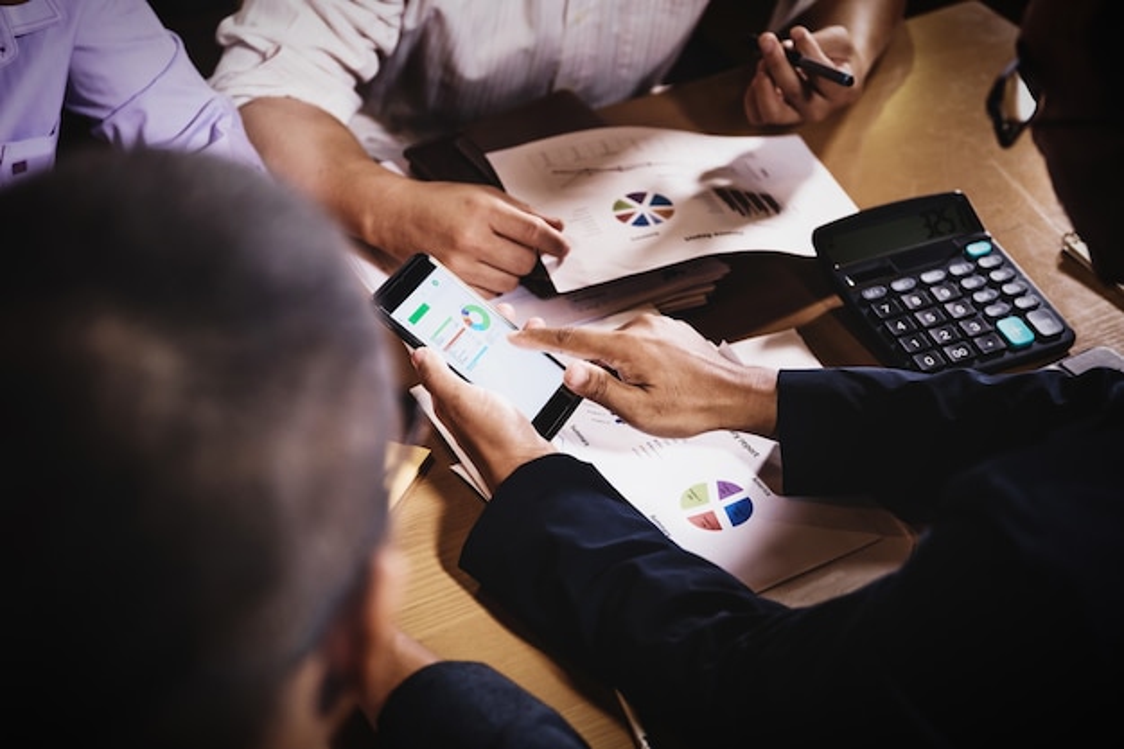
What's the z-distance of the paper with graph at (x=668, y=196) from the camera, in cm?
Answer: That's 82.6 centimetres.
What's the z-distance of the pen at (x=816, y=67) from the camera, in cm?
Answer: That's 89.1 centimetres.
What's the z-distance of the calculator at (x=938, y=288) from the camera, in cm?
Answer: That's 77.6 centimetres.
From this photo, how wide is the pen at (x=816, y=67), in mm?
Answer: 9 millimetres or so.
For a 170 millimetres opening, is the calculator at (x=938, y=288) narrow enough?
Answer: Yep
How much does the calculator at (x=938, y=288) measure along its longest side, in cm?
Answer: Best guess, 18.8 centimetres.
